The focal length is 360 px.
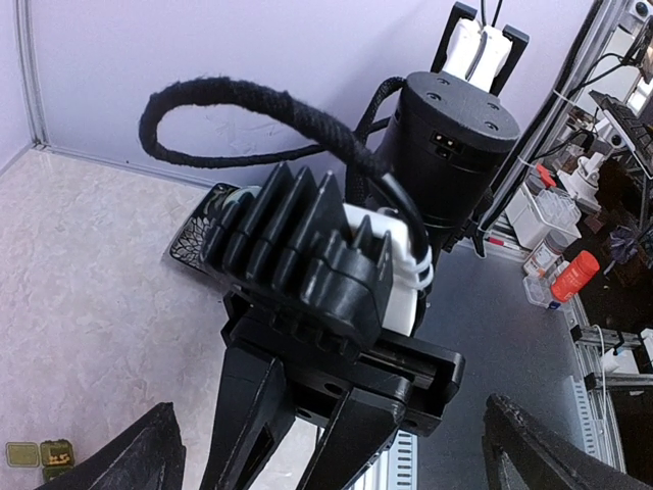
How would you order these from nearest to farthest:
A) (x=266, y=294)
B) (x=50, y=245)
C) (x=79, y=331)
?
(x=266, y=294) → (x=79, y=331) → (x=50, y=245)

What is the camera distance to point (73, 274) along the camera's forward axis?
44.1 cm

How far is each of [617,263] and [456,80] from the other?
10.592ft

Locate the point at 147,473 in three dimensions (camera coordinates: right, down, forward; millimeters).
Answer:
(-47, 59, 73)

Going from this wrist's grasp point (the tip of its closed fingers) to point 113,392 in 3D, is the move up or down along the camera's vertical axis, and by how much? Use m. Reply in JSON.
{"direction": "down", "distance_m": 0.125}

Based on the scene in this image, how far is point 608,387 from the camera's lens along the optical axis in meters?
0.514

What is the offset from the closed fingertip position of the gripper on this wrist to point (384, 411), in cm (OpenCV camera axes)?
(1.7, 0.2, 1.2)

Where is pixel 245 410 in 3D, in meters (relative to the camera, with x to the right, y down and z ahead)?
(-0.028, 0.057, 0.113)

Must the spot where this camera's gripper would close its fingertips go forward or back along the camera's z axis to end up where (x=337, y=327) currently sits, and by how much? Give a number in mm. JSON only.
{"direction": "back", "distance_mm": 29}

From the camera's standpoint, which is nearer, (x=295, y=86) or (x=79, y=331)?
(x=79, y=331)

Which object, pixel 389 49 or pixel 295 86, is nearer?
pixel 389 49

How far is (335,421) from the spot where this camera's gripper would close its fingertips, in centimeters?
1.3

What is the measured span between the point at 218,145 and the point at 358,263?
2.197 ft

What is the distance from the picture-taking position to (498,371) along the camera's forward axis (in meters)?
0.513

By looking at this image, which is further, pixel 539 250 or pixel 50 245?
pixel 539 250

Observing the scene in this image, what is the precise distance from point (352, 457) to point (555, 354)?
0.640 meters

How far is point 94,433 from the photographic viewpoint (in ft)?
1.033

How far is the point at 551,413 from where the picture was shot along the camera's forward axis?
474 millimetres

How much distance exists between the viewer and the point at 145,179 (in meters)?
0.610

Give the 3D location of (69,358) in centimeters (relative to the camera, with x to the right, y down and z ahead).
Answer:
(-32.7, 14.4, 36.1)

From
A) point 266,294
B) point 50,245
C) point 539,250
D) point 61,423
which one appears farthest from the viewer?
point 539,250

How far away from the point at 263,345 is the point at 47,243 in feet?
1.780

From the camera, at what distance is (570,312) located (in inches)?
25.76

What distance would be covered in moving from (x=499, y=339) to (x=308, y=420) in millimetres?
507

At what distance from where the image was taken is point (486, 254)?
2.312ft

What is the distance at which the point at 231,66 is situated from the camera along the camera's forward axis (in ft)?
1.792

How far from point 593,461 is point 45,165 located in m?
0.839
